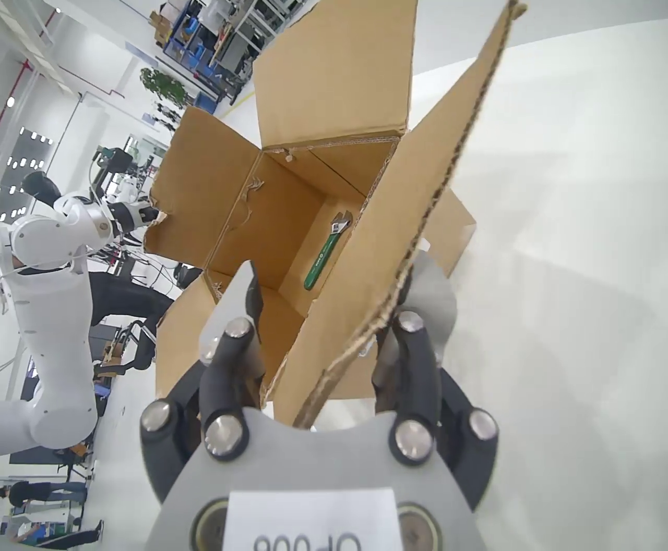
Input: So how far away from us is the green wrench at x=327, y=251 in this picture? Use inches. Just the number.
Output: 16.7
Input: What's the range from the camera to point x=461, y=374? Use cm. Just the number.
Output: 24.2
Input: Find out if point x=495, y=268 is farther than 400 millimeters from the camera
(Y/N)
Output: N
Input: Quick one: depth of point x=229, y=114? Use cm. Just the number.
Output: 452.9
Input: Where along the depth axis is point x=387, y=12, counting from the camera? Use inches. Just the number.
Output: 6.5
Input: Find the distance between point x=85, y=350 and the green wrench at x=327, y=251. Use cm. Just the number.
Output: 45.3
